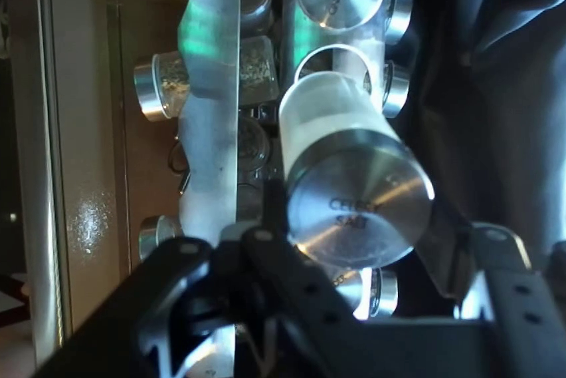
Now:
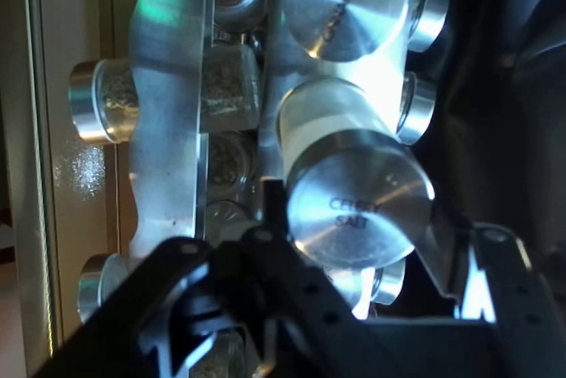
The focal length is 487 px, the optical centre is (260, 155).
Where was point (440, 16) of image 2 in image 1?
[406, 15]
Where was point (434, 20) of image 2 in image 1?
[402, 17]
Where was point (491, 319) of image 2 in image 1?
on the gripper
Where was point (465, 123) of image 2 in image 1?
[438, 114]
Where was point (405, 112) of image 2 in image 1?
[387, 90]
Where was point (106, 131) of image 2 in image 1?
[163, 107]
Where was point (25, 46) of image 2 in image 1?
[40, 92]
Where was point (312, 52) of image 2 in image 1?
[322, 23]
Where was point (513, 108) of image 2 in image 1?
[475, 95]
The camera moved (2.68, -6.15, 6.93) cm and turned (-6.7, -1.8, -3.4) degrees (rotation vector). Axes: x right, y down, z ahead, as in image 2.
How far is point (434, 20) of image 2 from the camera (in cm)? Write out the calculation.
Match in image 1: (402, 17)
Lens distortion: small
Corrected for the turn = (402, 17) rotated by (6.7, 1.8, 3.4) degrees = (435, -39)
Shift in y = -39 - 20 = -59 px
Pixels from centre = -39 - 155 = -194 px
Depth = (focal length * move down - pixels from centre * move ahead) / shift = (487 * (-6.15) - (-194) * 6.93) / (-59) = (-2995.05 - (-1344.42)) / (-59) = -1650.63 / (-59) = 28.0 cm
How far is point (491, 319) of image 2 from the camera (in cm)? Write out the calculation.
Match in image 1: it moves with the camera, so can't triangulate
Estimated depth ~ 8.9 cm
